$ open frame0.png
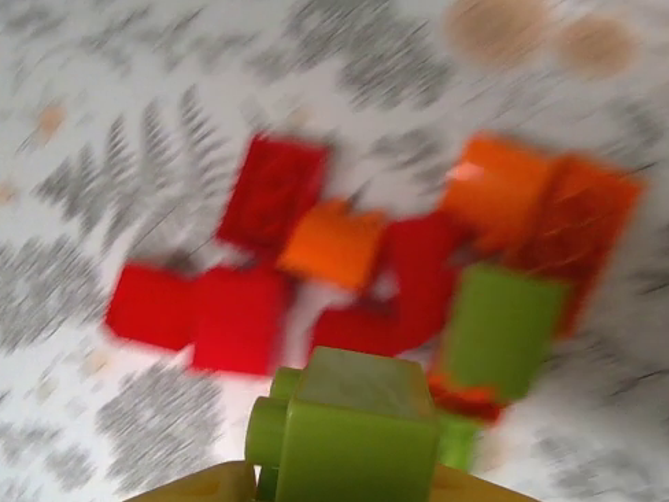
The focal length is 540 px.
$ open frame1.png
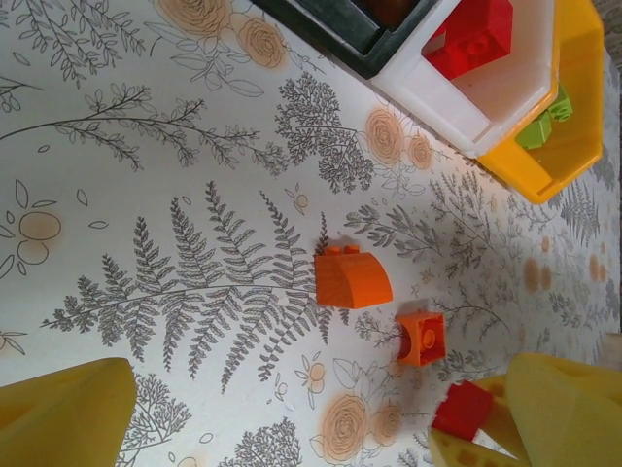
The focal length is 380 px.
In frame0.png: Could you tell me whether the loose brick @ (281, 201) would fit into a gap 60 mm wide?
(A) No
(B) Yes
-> B
